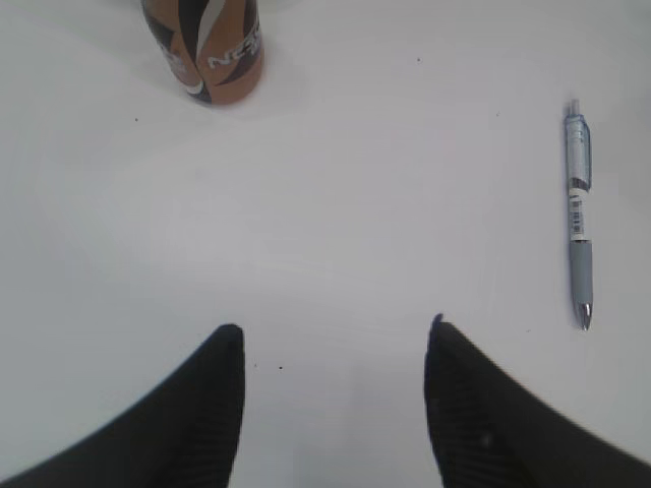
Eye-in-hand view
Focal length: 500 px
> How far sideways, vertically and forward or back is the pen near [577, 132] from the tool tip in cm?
The arm brings its fingertips to the pen by translating the gripper 16 cm right, 1 cm up and 23 cm forward.
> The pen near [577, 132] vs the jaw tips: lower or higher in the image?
The pen near [577, 132] is higher in the image.
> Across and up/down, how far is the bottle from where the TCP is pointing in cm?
To aim the arm at the bottle, jog it 6 cm left and 7 cm up.
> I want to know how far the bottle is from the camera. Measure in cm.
Looking through the camera, the bottle is about 24 cm away.
